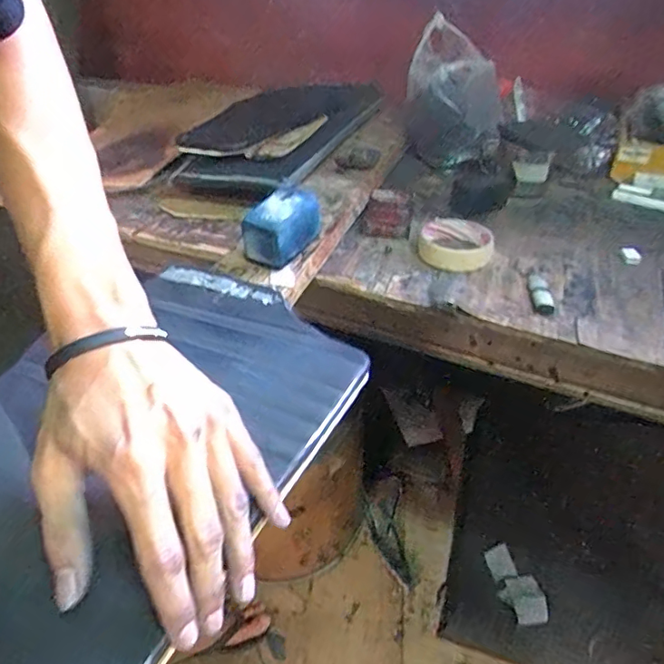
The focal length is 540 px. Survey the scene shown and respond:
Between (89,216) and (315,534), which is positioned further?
(315,534)

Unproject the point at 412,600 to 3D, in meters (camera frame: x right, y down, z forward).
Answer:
(0.169, 0.563, 1.127)

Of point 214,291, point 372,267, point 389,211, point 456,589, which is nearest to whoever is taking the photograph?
point 214,291

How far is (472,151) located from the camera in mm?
791

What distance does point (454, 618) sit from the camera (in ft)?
3.65

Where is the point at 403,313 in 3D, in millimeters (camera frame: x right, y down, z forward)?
(76, -20, 573)

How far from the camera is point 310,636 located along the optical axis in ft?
3.55

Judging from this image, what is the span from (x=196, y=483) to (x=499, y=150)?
26.84 inches

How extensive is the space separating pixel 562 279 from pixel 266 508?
0.44m

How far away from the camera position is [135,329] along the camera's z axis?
0.958 ft

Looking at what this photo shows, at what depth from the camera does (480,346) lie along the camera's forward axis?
0.57m

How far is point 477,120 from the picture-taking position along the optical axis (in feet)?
2.50

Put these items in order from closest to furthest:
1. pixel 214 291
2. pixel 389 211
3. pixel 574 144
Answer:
pixel 214 291 < pixel 389 211 < pixel 574 144

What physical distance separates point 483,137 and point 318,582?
940 mm

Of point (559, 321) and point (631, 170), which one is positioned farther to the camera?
point (631, 170)

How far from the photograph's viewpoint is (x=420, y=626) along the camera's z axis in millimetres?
1121

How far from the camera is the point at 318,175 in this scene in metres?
0.73

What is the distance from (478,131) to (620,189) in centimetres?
21.0

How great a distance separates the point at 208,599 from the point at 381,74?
83.1cm

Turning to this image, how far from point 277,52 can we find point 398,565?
1.08 metres

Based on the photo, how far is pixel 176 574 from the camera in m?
0.25

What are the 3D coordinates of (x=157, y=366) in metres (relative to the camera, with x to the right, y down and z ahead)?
(-0.093, 0.019, 0.285)

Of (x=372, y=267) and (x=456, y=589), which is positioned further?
(x=456, y=589)
